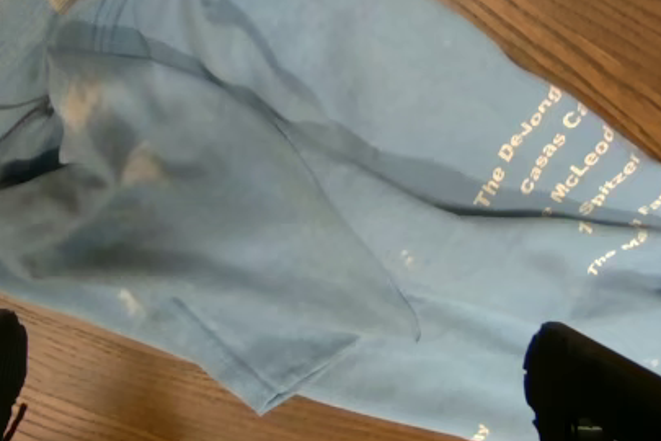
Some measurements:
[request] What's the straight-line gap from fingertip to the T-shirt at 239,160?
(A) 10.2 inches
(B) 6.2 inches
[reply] (B)
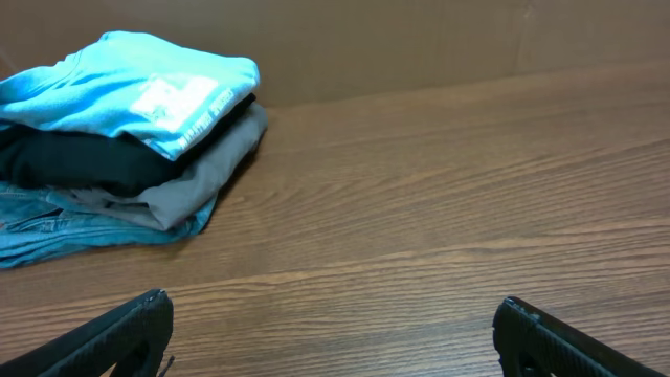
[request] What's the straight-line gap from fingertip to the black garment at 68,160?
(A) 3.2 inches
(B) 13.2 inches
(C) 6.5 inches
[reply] (B)
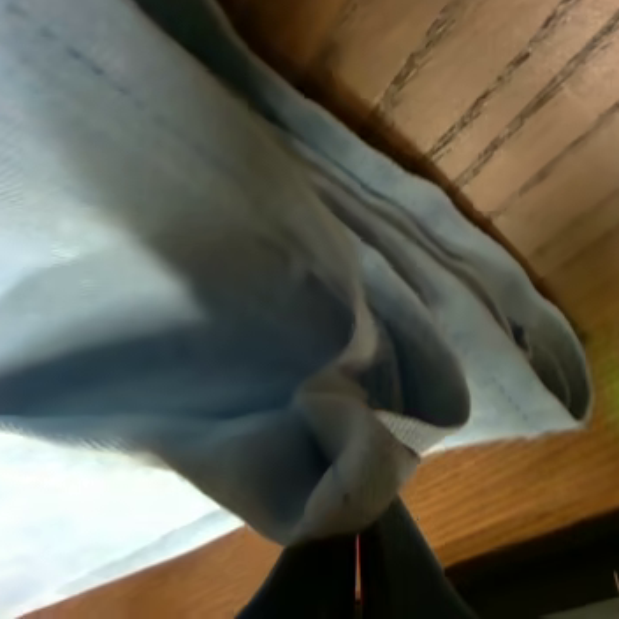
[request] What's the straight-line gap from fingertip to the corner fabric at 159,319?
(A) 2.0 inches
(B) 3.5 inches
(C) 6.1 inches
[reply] (A)
